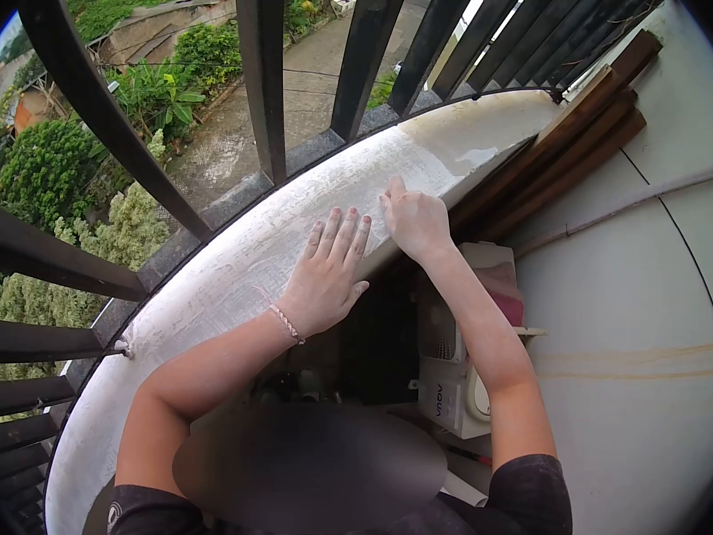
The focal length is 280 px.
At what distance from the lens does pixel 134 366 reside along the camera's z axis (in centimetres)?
29.2

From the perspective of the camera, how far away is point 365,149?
1.455 ft

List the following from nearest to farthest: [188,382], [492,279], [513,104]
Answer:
[188,382] → [513,104] → [492,279]

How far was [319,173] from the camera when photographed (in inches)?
16.31

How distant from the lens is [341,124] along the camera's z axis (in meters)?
0.325

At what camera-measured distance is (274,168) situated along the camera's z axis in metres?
0.279

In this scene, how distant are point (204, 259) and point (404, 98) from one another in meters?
0.375

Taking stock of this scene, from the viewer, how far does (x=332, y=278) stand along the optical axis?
0.344 meters

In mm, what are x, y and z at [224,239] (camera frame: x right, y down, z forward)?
(-192, -40, 366)

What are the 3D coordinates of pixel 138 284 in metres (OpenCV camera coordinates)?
(-0.261, 0.020, 0.252)

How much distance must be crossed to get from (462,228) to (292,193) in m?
0.780

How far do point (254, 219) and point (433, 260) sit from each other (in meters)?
0.257

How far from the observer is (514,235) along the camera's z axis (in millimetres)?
953

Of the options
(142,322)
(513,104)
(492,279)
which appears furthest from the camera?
(492,279)

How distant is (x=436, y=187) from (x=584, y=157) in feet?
2.302

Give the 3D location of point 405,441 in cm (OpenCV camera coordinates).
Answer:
(28.8, 101.7, 135.3)

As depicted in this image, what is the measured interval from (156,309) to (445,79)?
0.589m

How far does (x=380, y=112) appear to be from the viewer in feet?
1.220

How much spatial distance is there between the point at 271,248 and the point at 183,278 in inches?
5.62

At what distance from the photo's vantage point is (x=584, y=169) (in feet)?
2.169

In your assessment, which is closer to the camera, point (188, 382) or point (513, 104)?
point (188, 382)

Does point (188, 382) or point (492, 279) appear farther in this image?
point (492, 279)
